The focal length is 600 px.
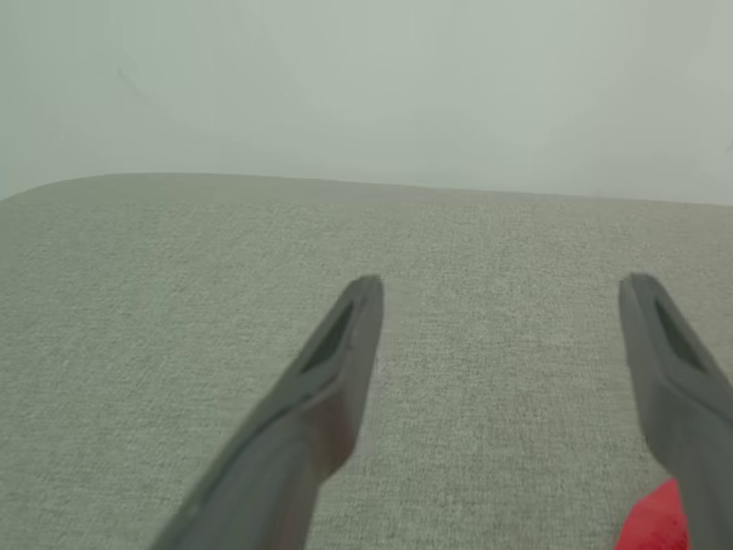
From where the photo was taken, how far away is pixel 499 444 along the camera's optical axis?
8.43 inches

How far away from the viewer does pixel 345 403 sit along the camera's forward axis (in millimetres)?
86

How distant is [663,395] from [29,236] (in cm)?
40.8

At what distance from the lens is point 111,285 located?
335 mm

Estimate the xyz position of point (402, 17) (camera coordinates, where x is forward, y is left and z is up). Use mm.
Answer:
(527, -33, 232)

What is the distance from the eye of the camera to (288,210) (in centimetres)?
39.5

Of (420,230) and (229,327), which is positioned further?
(420,230)

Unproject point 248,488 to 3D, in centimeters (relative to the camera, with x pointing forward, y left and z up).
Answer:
(7.1, 1.3, -2.5)

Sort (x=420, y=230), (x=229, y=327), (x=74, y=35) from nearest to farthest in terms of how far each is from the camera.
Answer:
(x=229, y=327), (x=420, y=230), (x=74, y=35)

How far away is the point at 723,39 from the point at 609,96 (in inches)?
4.45

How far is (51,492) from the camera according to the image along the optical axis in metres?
0.223

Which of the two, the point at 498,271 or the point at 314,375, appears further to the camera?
the point at 498,271

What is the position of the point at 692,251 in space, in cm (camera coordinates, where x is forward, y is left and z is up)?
(32.2, -19.6, 1.4)

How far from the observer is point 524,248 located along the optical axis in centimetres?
33.2

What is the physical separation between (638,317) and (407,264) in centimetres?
23.5

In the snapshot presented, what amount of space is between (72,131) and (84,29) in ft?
0.344

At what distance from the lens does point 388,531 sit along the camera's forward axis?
19.3 cm

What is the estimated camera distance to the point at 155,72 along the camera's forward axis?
1.974ft

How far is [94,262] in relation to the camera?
359 mm

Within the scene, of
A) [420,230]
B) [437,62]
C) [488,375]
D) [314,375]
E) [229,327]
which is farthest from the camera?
[437,62]

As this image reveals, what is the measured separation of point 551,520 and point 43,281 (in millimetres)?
292

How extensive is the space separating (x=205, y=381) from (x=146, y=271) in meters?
0.109

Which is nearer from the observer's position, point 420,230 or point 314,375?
point 314,375
